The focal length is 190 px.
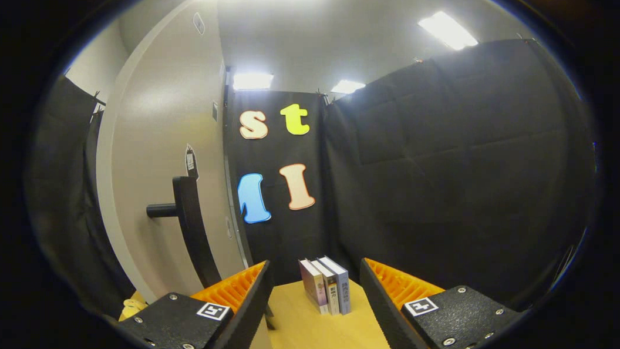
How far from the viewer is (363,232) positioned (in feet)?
3.227

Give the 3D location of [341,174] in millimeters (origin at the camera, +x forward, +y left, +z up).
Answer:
(1123, -185, -1)

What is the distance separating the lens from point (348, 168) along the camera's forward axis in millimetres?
1114

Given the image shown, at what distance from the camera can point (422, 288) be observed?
8.0 cm

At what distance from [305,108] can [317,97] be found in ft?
0.493

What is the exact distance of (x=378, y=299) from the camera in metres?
0.090

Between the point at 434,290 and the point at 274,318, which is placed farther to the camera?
the point at 274,318

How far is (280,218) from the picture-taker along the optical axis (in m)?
1.064

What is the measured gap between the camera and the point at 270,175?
1.090m

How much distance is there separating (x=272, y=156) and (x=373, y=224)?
2.366 feet

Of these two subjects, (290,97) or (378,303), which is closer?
(378,303)

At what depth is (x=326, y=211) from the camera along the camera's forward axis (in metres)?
1.162

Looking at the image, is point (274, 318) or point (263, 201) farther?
point (263, 201)

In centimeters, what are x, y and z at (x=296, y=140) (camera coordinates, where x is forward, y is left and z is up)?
(119.0, 8.4, 24.8)

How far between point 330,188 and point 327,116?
0.554 meters

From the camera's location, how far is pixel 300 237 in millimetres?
1078

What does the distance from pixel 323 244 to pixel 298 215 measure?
26.7 cm
